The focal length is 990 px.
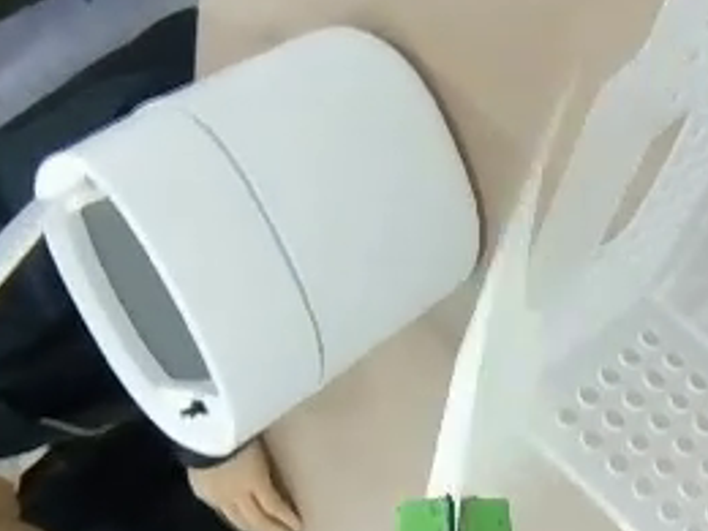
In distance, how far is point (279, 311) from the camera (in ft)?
1.166

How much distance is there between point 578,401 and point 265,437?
45.0cm

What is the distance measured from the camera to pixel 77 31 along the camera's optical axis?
2.989 meters

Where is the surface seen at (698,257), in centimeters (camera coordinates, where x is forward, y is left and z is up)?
(32.9, -11.8, 0.4)

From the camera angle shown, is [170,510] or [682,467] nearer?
[682,467]

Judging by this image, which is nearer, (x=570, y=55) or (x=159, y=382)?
(x=570, y=55)

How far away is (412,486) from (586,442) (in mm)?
288

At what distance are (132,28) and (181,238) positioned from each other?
2.502 meters

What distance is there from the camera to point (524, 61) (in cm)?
35.2

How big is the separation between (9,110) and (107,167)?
12.732ft

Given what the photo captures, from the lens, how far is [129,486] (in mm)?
984

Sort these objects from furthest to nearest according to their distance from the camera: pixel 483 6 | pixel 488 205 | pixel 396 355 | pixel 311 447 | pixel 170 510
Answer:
pixel 170 510, pixel 311 447, pixel 396 355, pixel 488 205, pixel 483 6

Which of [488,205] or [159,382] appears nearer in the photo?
[488,205]

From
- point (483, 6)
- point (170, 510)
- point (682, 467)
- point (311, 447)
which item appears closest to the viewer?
point (682, 467)

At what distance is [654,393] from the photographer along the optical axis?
0.335 meters

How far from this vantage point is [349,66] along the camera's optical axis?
15.34 inches

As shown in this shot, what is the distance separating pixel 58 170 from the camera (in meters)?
0.380

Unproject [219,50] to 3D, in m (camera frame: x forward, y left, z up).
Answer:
(0.525, 0.075, 0.115)

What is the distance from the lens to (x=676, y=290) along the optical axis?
13.54 inches

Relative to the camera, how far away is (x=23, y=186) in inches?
24.34

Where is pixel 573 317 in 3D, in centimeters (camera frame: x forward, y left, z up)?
(30.3, -6.8, -1.6)

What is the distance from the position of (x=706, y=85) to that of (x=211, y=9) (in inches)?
13.07

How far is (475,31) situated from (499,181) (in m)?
0.064
